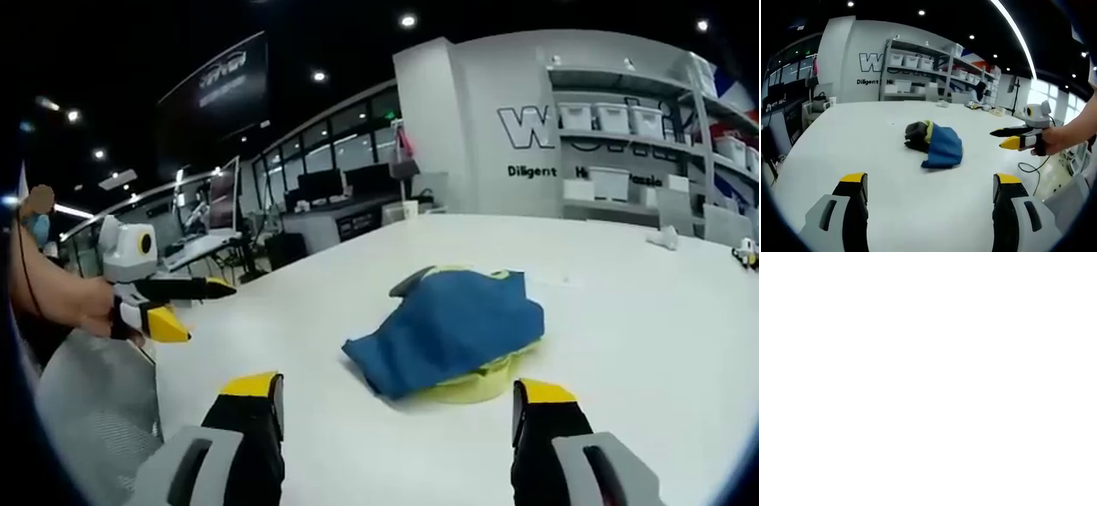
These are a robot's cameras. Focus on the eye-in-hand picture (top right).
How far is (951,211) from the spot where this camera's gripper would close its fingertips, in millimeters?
126

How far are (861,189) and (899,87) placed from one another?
95.36 inches

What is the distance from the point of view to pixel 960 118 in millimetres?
804

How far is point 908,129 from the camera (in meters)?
0.36

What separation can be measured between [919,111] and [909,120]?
0.770 feet

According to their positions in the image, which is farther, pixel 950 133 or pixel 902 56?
pixel 902 56

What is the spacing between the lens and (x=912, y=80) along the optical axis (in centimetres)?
272.5

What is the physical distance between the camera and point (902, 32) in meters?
2.02

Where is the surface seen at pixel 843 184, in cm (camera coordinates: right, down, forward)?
(-8.1, 5.4, 6.8)

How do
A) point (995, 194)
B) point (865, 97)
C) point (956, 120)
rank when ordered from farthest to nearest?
point (865, 97)
point (956, 120)
point (995, 194)

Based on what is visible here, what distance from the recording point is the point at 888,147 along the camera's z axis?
335mm

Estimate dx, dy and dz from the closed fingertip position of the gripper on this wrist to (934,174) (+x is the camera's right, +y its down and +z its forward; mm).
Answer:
(9, 72, 133)

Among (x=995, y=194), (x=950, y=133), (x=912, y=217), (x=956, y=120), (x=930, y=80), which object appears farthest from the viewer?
(x=930, y=80)

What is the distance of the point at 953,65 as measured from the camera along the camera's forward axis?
10.528 ft

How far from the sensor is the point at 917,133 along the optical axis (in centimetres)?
33.5

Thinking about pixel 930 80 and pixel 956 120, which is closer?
pixel 956 120

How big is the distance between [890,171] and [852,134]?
0.796 ft

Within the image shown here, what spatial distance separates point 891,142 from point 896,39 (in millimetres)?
2130

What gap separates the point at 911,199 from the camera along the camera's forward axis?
0.595 feet

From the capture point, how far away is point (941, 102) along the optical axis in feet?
3.72

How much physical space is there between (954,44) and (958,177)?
10.591ft

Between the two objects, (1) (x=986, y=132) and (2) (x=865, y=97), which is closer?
(1) (x=986, y=132)

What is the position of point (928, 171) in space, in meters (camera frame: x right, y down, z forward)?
(-0.006, 0.117, 0.266)

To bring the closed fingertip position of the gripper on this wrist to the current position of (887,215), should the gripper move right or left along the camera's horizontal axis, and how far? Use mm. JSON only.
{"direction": "left", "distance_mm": 73}

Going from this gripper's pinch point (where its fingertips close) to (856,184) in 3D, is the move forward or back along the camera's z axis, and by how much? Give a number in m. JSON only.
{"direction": "back", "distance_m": 0.050}

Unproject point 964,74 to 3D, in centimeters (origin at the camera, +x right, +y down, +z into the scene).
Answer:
(95.2, -147.4, 285.8)

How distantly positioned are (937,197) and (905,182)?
0.08 meters
